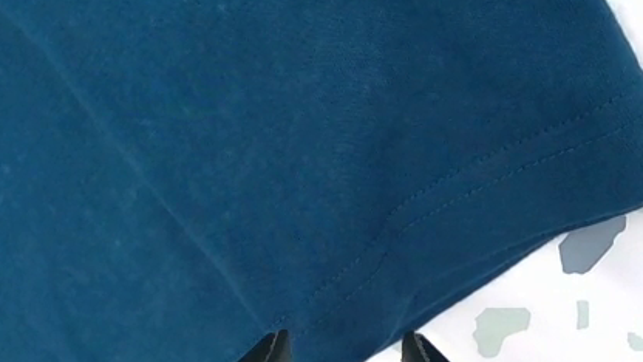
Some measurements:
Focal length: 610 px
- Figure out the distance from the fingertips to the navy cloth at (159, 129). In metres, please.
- about 0.078 m
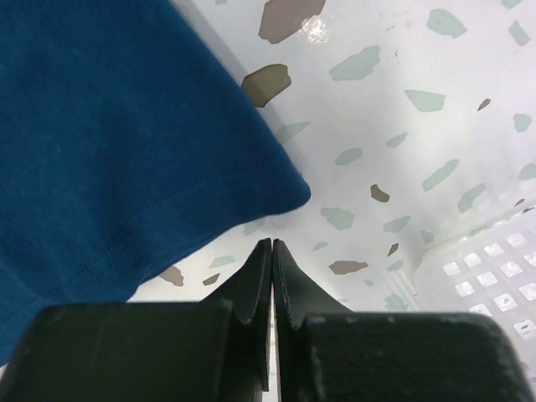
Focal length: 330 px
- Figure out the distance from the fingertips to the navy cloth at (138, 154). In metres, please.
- about 0.068 m
